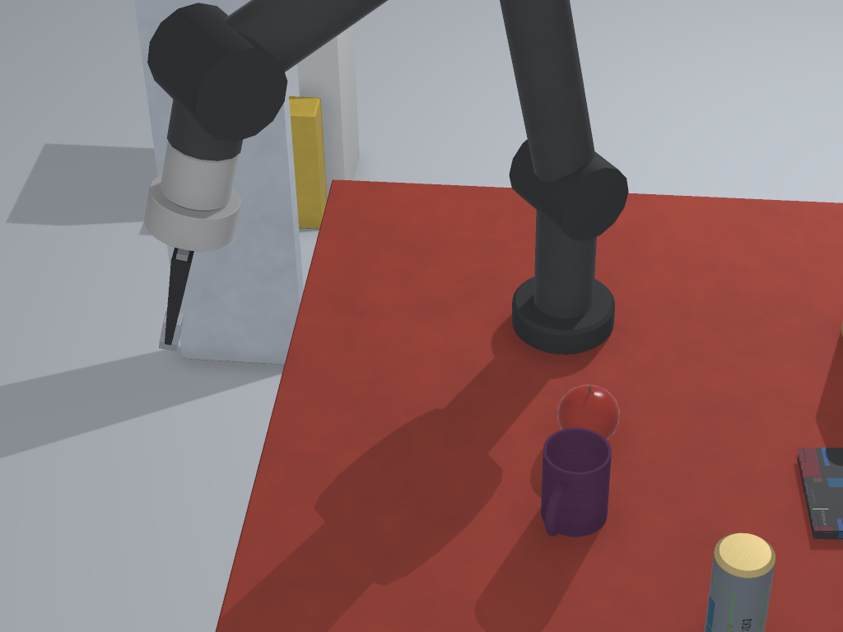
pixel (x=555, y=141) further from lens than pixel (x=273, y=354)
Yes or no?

no

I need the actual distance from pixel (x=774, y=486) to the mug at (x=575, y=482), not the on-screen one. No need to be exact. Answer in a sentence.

The real-world distance between pixel (x=774, y=486) and the mug at (x=575, y=482) is approximately 0.2 m.

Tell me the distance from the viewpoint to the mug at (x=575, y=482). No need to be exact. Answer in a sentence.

Relative to the camera, the mug at (x=575, y=482) sits at a depth of 1.7 m.

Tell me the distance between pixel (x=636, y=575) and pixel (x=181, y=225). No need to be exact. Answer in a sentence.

The Euclidean distance from pixel (x=636, y=575) to pixel (x=181, y=225) measures 0.6 m.

